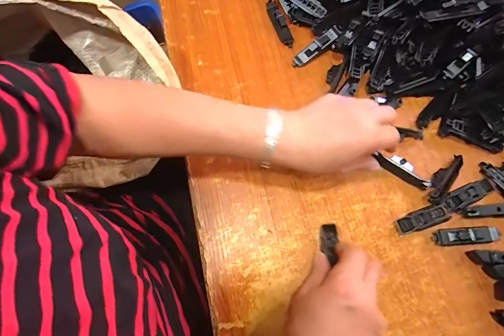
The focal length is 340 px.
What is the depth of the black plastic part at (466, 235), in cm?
39.6
